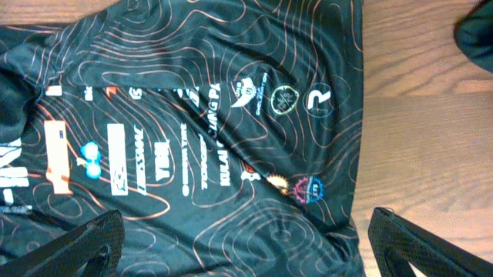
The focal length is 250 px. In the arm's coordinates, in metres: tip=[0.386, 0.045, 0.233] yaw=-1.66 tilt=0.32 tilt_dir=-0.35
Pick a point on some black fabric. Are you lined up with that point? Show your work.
Black fabric: at (474, 26)
Spot straight below the gripper: (229, 141)
Gap right in the picture ≈ 0.317 m
Gap up in the picture ≈ 0.151 m
Picture right, in the arm's axes = (cos(yaw), sin(yaw)) = (cos(-1.66), sin(-1.66)) = (-0.089, -0.996)
Picture up, in the arm's axes = (-sin(yaw), cos(yaw)) = (0.996, -0.089)
Move = gap right × picture right + gap up × picture up = 0.317 × (-0.089, -0.996) + 0.151 × (0.996, -0.089) = (0.122, -0.329) m
Target = tip + move = (0.386, 0.045) + (0.122, -0.329) = (0.508, -0.284) m
Distance to move = √(0.122² + (-0.329)²) = 0.351 m
Lined up (within 0.02 m)? 0.351 ≥ 0.02, so no
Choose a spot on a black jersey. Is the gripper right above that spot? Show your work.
Black jersey: at (182, 101)
Spot straight below the gripper: (229, 141)
Gap right in the picture ≈ -0.061 m
Gap up in the picture ≈ 0.052 m
Picture right, in the arm's axes = (cos(yaw), sin(yaw)) = (cos(-1.66), sin(-1.66)) = (-0.089, -0.996)
Picture up, in the arm's axes = (-sin(yaw), cos(yaw)) = (0.996, -0.089)
Move = gap right × picture right + gap up × picture up = -0.061 × (-0.089, -0.996) + 0.052 × (0.996, -0.089) = (0.057, 0.056) m
Target = tip + move = (0.386, 0.045) + (0.057, 0.056) = (0.443, 0.101) m
Distance to move = √(0.057² + 0.056²) = 0.080 m
Lined up (within 0.02 m)? 0.080 ≥ 0.02, so no
